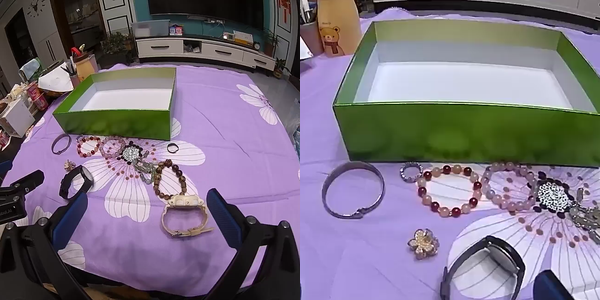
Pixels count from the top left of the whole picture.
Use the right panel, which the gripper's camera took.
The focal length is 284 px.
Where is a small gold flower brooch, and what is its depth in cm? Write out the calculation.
Position in the image: (424, 243)
Edges: (415, 231), (432, 256)
Size in the image = √((432 − 415)² + (256 − 231)²) = 30 px
True size ≈ 2.4 cm
Depth = focal length × true size / size in the image = 284 × 2.4 / 30 = 22.7 cm
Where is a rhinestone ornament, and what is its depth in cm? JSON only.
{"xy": [592, 223], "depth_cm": 22.9}
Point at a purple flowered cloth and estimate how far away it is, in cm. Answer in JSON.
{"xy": [323, 267], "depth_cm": 22.1}
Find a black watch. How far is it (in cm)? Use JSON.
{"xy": [481, 281], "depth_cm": 21.0}
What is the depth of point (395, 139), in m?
0.257
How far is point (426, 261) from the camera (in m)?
0.223
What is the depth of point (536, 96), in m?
0.343
